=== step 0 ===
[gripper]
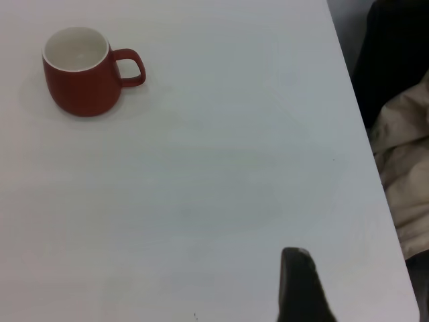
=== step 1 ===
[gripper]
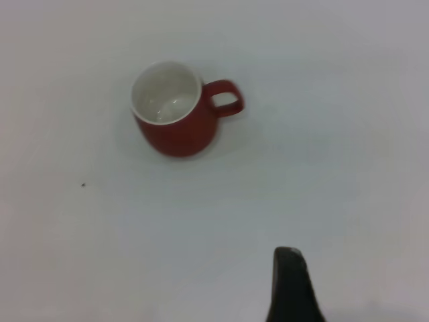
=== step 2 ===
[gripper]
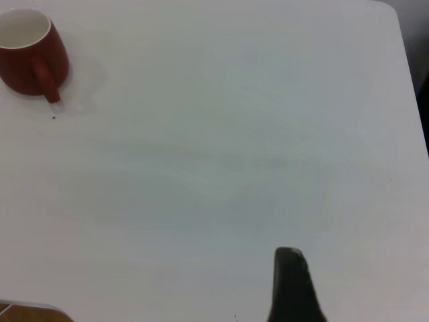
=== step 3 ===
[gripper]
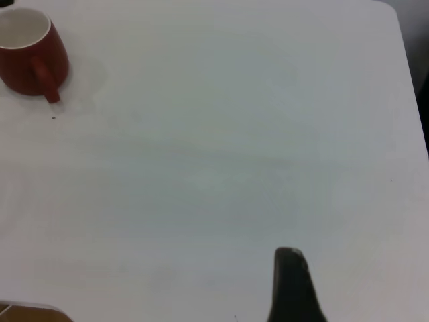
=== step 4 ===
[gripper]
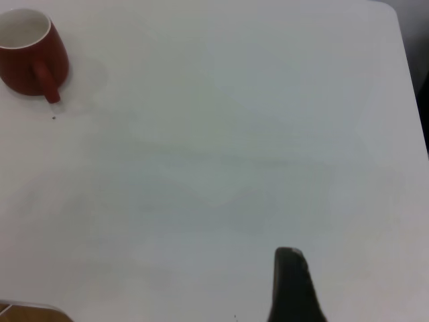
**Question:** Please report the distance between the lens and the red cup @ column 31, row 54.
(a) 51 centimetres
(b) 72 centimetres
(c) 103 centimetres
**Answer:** a

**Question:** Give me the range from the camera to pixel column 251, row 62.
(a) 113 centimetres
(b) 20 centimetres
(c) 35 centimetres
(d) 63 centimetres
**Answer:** d

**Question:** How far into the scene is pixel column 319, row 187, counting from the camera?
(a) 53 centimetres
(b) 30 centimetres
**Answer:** a

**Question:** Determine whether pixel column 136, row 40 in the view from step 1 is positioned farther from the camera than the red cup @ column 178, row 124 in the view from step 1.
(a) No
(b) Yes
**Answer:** b

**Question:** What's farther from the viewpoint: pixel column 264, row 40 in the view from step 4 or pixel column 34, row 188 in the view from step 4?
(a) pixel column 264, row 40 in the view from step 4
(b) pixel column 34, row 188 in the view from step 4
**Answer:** a

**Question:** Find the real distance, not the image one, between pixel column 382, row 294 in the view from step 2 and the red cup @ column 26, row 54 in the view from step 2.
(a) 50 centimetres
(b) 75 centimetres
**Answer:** a

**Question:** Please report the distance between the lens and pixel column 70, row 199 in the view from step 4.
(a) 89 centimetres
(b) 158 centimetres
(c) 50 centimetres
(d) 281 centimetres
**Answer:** c

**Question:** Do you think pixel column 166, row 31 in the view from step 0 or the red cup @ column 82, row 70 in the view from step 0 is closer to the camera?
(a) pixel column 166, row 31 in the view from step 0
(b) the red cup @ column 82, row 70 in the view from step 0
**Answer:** b

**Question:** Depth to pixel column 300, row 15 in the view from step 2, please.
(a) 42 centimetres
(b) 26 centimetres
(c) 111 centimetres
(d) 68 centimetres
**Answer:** d

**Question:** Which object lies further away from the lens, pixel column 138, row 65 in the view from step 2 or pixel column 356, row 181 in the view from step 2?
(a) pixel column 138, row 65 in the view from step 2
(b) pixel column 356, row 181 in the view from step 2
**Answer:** a

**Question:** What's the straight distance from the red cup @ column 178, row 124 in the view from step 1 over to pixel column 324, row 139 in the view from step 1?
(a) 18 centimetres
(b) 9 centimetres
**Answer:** a

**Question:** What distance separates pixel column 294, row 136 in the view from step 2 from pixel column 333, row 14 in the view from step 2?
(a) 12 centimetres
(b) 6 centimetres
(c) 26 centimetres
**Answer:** c

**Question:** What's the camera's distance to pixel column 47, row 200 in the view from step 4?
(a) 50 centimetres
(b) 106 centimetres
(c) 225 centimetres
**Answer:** a

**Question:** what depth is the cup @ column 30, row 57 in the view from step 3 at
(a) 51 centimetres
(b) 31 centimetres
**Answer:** a

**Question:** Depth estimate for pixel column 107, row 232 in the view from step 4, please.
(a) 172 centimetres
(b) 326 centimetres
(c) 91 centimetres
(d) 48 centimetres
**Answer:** d

